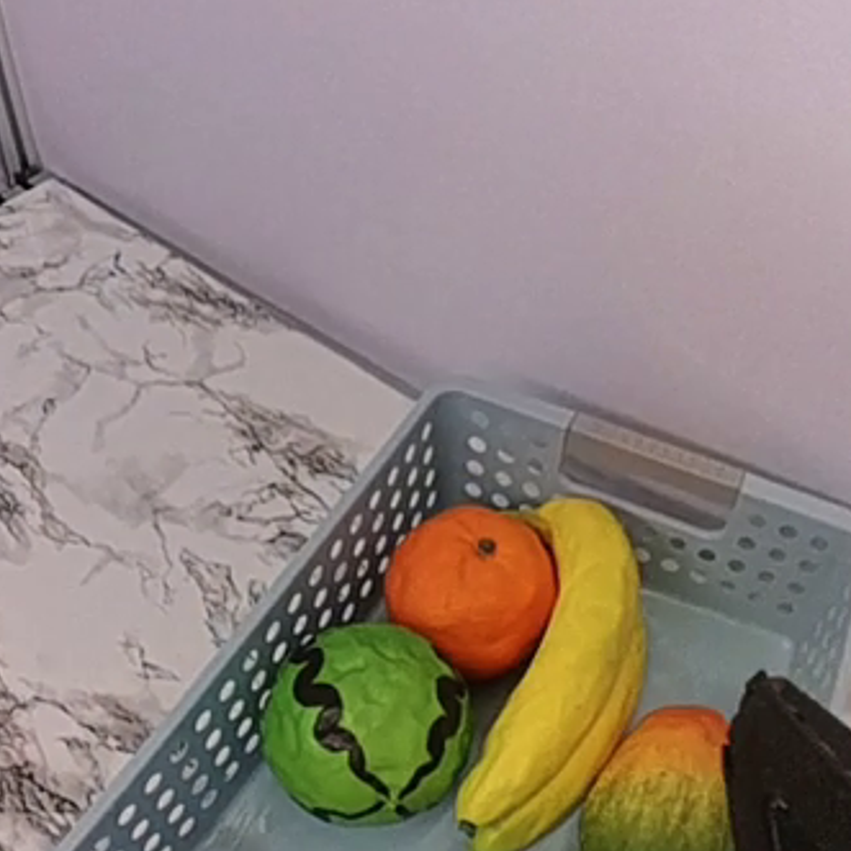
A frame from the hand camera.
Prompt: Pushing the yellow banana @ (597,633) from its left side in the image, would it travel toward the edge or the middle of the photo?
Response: the edge

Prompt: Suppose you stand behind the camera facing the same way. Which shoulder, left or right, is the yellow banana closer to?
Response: right

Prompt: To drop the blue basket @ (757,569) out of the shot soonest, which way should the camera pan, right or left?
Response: left

